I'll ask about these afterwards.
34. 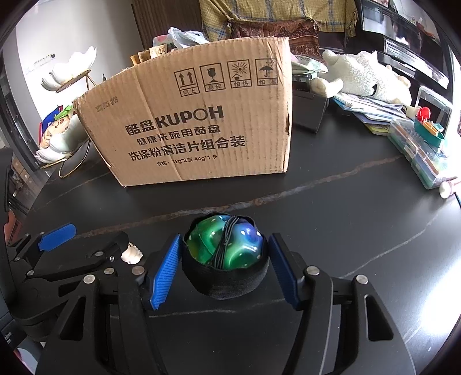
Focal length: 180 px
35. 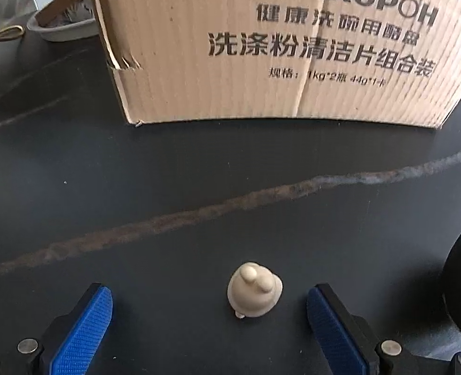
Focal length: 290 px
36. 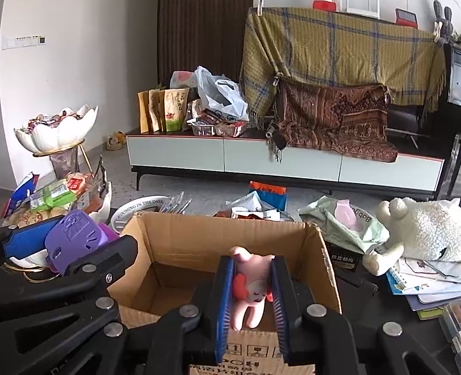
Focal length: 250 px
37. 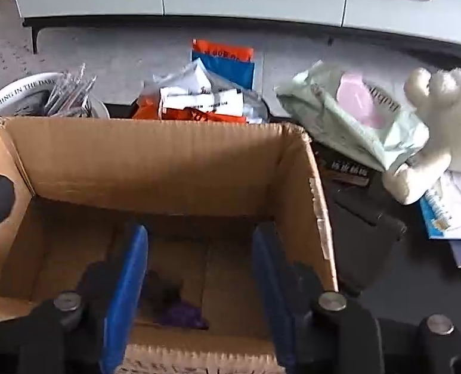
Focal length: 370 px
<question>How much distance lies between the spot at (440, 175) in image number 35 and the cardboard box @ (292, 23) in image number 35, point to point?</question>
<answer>13.7 cm</answer>
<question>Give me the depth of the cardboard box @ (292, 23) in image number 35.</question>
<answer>11.9 cm</answer>
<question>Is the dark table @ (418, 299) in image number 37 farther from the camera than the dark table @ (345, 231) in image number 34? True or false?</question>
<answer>True</answer>
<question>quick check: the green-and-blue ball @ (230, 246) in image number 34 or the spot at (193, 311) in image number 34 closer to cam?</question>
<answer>The green-and-blue ball @ (230, 246) in image number 34</answer>
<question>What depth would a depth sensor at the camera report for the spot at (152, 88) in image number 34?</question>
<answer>12.5 cm</answer>
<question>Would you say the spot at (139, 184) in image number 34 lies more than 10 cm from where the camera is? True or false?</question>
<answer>True</answer>
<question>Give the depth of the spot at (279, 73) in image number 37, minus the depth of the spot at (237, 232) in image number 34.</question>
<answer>110.3 cm</answer>
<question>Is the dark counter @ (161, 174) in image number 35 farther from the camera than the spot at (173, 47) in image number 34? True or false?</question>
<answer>False</answer>
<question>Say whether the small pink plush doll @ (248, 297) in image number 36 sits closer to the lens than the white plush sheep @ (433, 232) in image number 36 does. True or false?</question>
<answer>True</answer>
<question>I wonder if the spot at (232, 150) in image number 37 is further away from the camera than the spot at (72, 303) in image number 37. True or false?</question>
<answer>True</answer>
